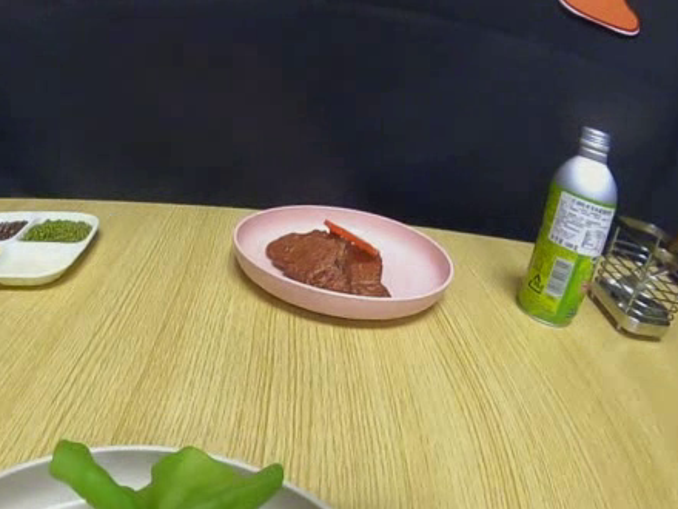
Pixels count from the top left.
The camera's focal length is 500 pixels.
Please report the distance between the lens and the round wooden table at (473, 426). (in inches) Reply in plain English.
From the viewpoint of this photo, the round wooden table at (473, 426) is 12.1 inches away.
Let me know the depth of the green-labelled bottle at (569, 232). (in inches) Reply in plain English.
From where the picture was taken, the green-labelled bottle at (569, 232) is about 16.7 inches away.
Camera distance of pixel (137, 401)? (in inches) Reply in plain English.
The camera's distance to pixel (137, 401) comes out to 10.6 inches.
